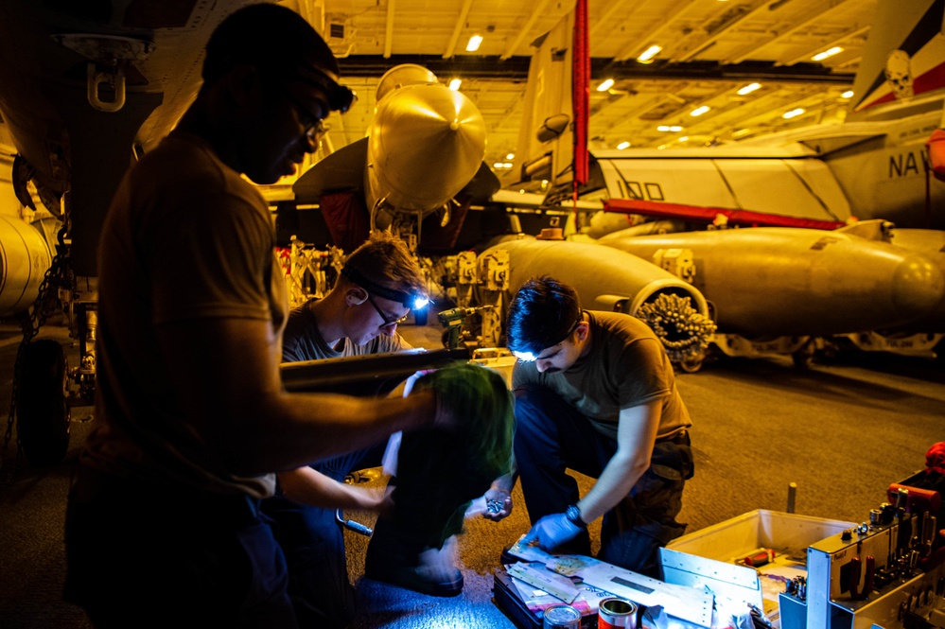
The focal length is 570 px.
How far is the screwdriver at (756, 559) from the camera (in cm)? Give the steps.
Opposite edges: (738, 564), (774, 551)
True size parallel to the image plane ≈ 15.2 cm
Size in the image = √((774 − 738)² + (564 − 551)²) = 38 px
Depth = focal length × true size ÷ size in the image = 570 × 15.2 ÷ 38 = 228.0 cm
